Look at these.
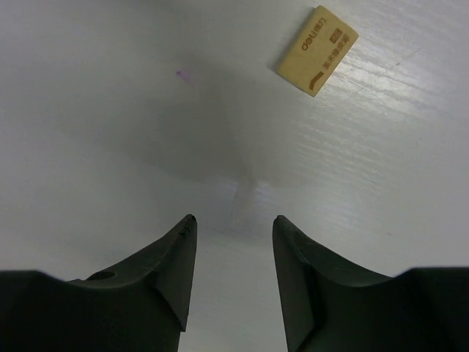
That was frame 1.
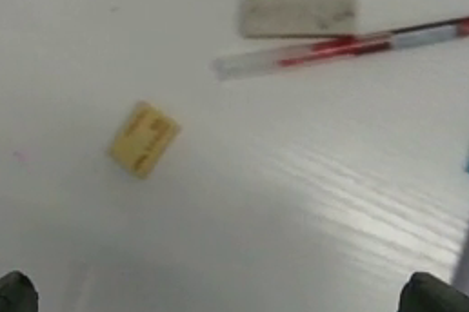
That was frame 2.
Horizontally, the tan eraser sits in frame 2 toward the left.
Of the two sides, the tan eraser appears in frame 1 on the right.
